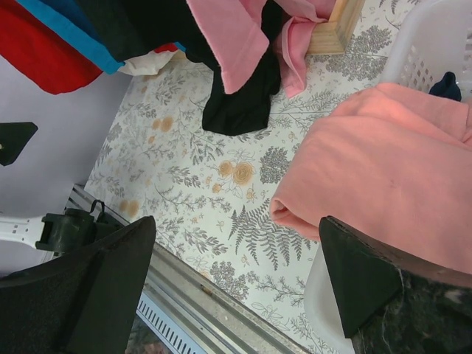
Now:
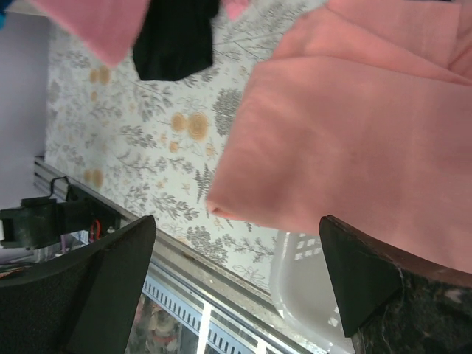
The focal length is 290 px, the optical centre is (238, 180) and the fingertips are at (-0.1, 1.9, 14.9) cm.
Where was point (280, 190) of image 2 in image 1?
[333, 199]
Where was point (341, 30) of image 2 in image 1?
[385, 103]
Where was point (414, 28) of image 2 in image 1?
[436, 113]
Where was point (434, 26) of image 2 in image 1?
[450, 115]
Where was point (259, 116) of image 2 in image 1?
[321, 149]
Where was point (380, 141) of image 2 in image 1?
[412, 177]
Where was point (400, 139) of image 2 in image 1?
[427, 177]
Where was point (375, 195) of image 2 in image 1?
[407, 213]
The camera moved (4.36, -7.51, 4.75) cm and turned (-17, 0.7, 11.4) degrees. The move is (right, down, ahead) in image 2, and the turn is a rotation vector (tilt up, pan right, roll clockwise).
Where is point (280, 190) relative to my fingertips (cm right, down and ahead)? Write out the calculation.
Match in image 1: (333, 199)
Lens distortion: small
With the camera's turn undone = (333, 199) rotated by (17, -0.7, -11.4) degrees = (326, 93)
Disparity in y = 93 − 190 = -97 px
Pixels from centre = 93 − 180 = -87 px
Depth = (focal length × move down − pixels from centre × move ahead) / disparity = (290 × (-7.51) − (-87) × 4.75) / (-97) = (-2177.9 − (-413.25)) / (-97) = -1764.65 / (-97) = 18.2 cm
Right of the camera = (x − centre x) × depth / focal length = (280 − 238) × 18.2 / 290 = 2.6 cm
Down from the camera = (y − centre y) × depth / focal length = (190 − 180) × 18.2 / 290 = 0.6 cm
Offset = (right, down, depth) − fingertips = (2.6, 0.6, 18.2) − (-0.1, 1.9, 14.9) = (2.7, -1.3, 3.3) cm
Between the fingers? no
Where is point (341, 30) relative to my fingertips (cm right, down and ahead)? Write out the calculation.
Match in image 1: (385, 103)
Lens distortion: small
With the camera's turn undone = (385, 103) rotated by (17, -0.7, -11.4) degrees = (373, -32)
Disparity in y = -32 − 30 = -62 px
Pixels from centre = -32 − 180 = -212 px
Depth = (focal length × move down − pixels from centre × move ahead) / disparity = (290 × (-7.51) − (-212) × 4.75) / (-62) = (-2177.9 − (-1007)) / (-62) = -1170.9 / (-62) = 18.9 cm
Right of the camera ≈ 6.8 cm
Down from the camera ≈ -9.9 cm
Offset = (right, down, depth) − fingertips = (6.8, -9.9, 18.9) − (-0.1, 1.9, 14.9) = (6.9, -11.8, 4.0) cm
Between the fingers? no
